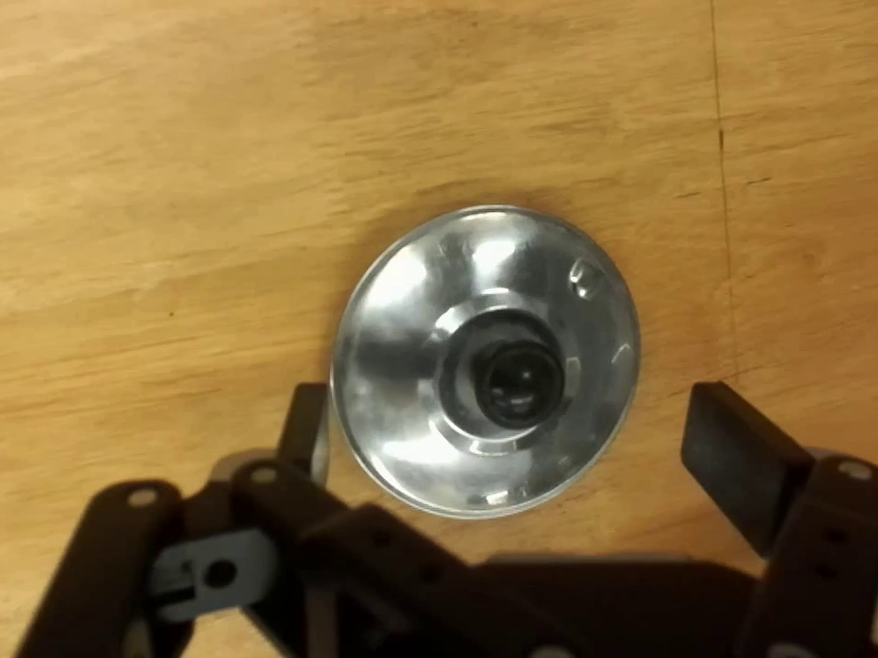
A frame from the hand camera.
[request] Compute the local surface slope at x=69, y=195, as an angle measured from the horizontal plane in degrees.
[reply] 0 degrees
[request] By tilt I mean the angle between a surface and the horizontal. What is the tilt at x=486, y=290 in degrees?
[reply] 5 degrees
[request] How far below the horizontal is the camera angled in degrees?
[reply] 73 degrees
